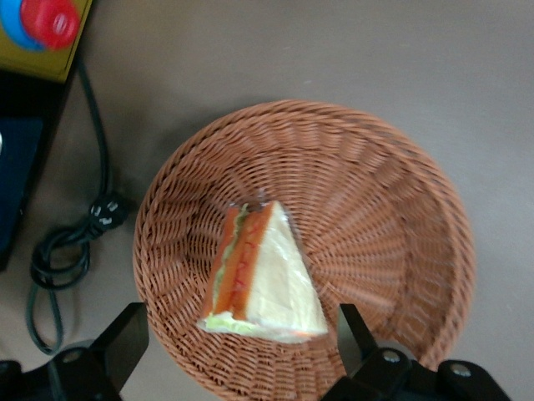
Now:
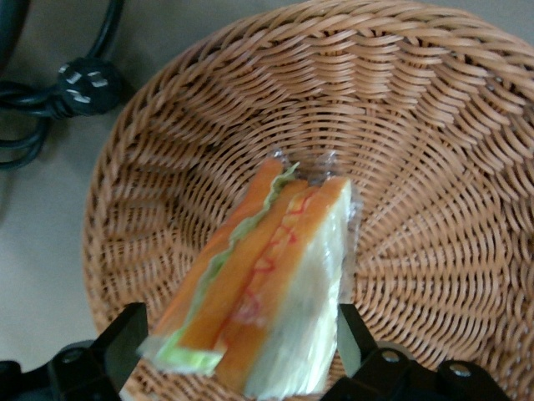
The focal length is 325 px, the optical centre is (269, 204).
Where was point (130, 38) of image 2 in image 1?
[119, 172]
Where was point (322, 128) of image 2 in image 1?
[252, 177]
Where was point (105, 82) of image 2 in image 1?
[116, 205]
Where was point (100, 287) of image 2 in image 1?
[164, 329]
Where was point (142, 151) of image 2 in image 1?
[156, 236]
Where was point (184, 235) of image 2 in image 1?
[201, 276]
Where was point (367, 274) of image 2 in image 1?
[318, 249]
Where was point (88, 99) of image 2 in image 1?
[111, 219]
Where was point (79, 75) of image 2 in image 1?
[100, 208]
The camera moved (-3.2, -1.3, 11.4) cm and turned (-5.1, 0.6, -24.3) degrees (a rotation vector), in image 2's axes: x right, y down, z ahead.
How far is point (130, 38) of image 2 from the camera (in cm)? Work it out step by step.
In image 1: (119, 172)
Lens distortion: small
Without the rotation = (119, 172) rotated by (5.1, -0.6, 24.3) degrees = (145, 82)
Shift in y = 82 - 38 = 44 px
Pixels from centre = 82 - 204 = -122 px
Depth = (focal length * move down - pixels from centre * move ahead) / shift = (325 * (-1.3) - (-122) * 11.4) / 44 = (-422.5 - (-1390.8)) / 44 = 968.3 / 44 = 22.0 cm
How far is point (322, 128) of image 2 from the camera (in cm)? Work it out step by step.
In image 1: (252, 177)
Lens distortion: small
Without the rotation = (252, 177) rotated by (5.1, -0.6, 24.3) degrees = (267, 143)
Shift in x = 267 - 322 = -55 px
Pixels from centre = 267 - 269 = -2 px
Depth = (focal length * move right - pixels from centre * move ahead) / shift = (325 * (-3.2) - (-2) * 11.4) / (-55) = (-1040 - (-22.8)) / (-55) = -1017.2 / (-55) = 18.5 cm
